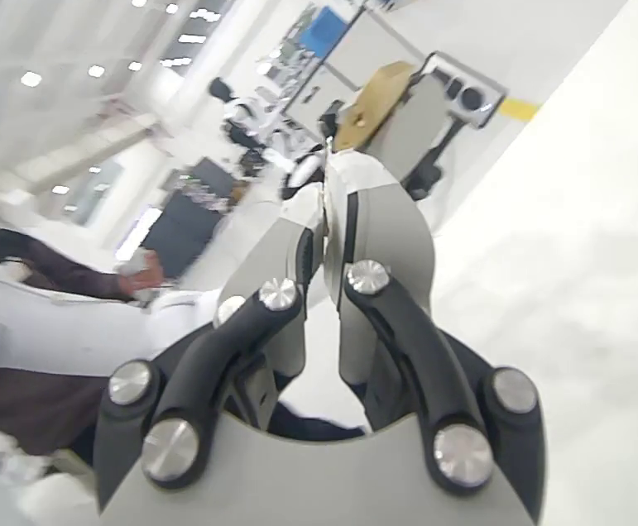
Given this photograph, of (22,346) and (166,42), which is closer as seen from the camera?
(22,346)

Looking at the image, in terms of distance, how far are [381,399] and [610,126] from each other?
1.664ft

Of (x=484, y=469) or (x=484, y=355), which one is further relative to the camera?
(x=484, y=355)

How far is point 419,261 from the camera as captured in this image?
0.10 m

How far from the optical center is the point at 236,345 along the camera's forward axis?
0.259 feet

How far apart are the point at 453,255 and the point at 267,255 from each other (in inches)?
20.33

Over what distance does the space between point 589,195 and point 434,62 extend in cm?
26.1

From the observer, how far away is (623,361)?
1.085 ft

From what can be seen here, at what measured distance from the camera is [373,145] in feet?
0.61

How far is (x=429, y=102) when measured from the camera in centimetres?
20.4

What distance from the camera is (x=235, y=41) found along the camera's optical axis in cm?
567.7

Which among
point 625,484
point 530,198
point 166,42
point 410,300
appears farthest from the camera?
point 166,42

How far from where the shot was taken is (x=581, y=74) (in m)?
0.52

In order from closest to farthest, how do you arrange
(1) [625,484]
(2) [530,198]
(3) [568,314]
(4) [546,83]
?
1. (1) [625,484]
2. (3) [568,314]
3. (2) [530,198]
4. (4) [546,83]

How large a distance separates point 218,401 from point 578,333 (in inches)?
15.52

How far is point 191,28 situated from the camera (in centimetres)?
559.8

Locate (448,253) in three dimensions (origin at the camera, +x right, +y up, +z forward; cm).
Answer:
(18.9, 1.6, 58.3)

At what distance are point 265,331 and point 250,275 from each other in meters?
0.02

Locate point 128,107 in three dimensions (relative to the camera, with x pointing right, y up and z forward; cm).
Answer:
(-294.4, 239.2, 569.7)

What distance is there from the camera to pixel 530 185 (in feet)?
1.67

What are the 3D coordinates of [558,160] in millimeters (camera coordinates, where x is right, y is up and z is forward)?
(301, 126, 486)

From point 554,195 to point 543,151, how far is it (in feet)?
0.28

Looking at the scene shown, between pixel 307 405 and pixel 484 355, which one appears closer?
pixel 484 355
